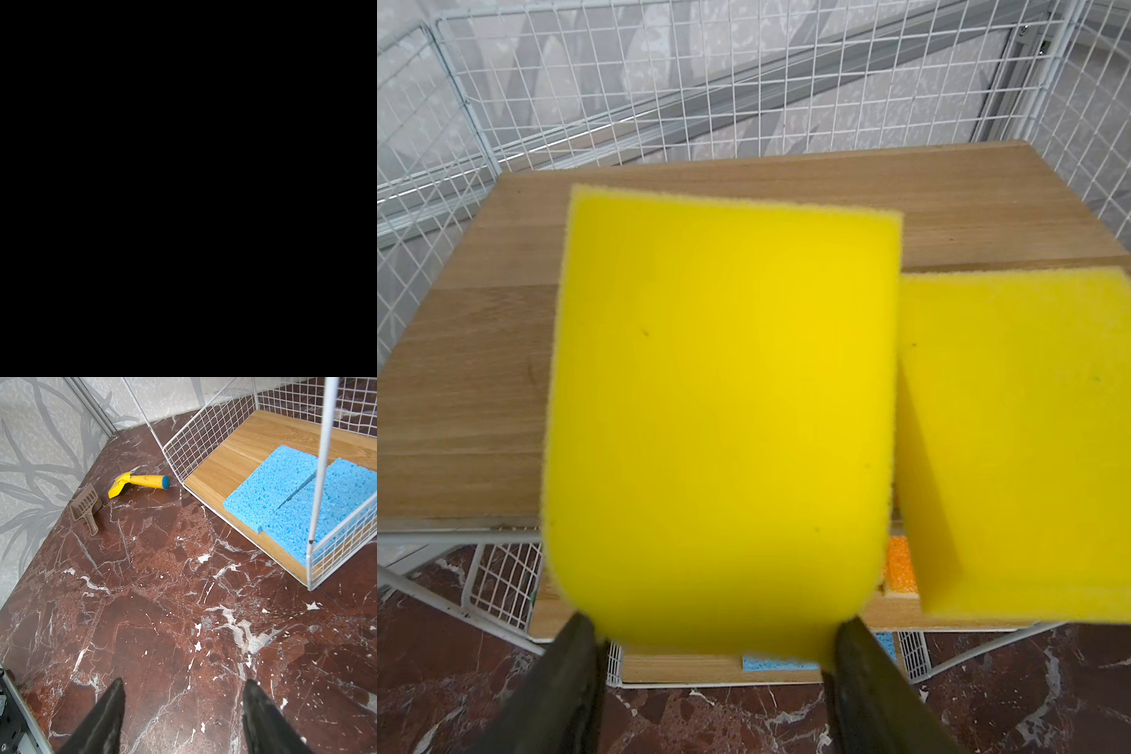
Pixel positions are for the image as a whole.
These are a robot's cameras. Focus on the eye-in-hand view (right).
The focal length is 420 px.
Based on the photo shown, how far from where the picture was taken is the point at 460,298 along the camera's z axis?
16.8 centimetres

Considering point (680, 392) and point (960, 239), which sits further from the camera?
point (960, 239)

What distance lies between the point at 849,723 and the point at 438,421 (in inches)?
5.55

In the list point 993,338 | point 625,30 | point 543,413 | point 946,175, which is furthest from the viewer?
point 625,30

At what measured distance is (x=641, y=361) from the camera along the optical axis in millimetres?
75

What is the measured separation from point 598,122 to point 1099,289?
0.352 meters

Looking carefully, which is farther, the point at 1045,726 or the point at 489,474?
the point at 1045,726

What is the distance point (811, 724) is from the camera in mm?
425

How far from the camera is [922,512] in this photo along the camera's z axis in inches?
3.69

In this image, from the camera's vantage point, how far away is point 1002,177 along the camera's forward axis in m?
0.218

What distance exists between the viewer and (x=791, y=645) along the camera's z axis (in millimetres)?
80

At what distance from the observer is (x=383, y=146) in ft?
0.894

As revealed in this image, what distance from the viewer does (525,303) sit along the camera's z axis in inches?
6.53

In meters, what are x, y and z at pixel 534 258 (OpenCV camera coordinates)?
(-0.100, -0.050, 0.183)

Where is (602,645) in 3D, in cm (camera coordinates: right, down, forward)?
(-3.1, 5.0, 8.2)

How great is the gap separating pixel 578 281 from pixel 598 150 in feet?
1.062

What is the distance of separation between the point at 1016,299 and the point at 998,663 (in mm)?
480
